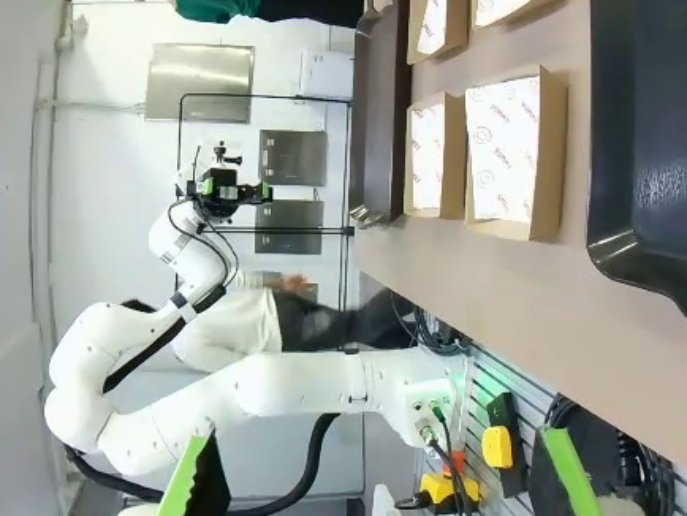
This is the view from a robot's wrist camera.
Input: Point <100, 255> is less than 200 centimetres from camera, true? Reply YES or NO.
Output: NO.
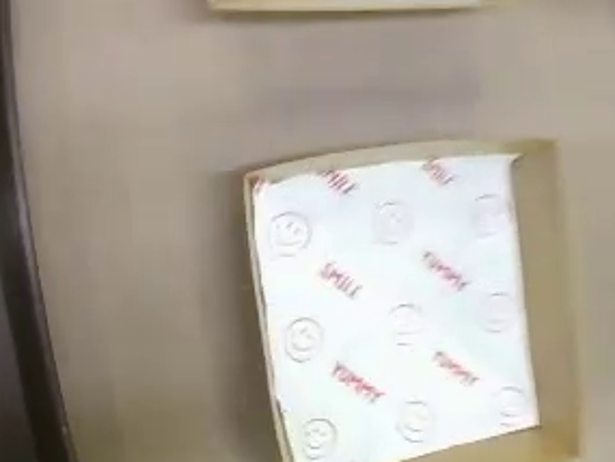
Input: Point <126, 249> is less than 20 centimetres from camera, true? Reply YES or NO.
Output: NO.
